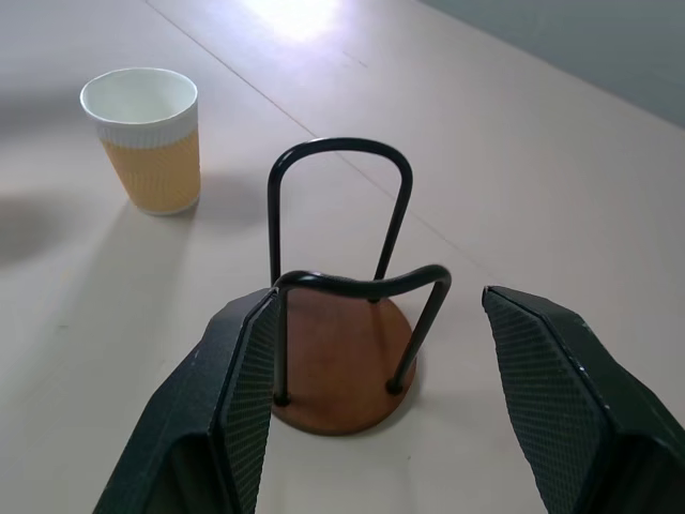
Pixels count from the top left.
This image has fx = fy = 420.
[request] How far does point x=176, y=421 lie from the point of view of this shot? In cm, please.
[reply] 6.1 cm
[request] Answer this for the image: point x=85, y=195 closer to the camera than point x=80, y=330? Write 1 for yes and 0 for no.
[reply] 0
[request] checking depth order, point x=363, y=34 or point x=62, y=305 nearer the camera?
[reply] Point x=62, y=305
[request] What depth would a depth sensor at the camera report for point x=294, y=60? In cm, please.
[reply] 50.7 cm
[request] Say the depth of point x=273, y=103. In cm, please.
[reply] 43.7 cm
